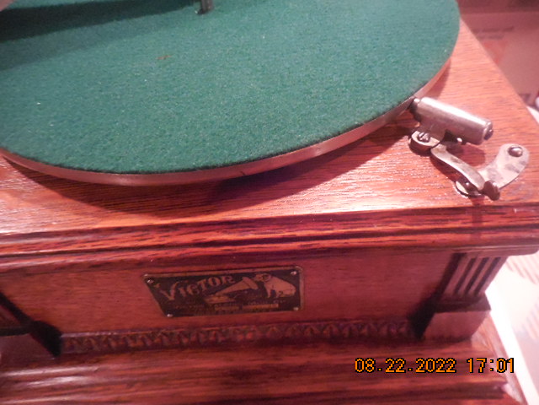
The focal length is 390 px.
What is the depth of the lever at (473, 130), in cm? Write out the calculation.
Edges: (410, 104), (513, 181)
Physical size ≈ 4.8 cm
Size in the image = √((513 - 410)² + (181 - 104)²) = 129 px
Distance = focal length · physical size / size in the image = 390 · 4.8 / 129 = 14.5 cm
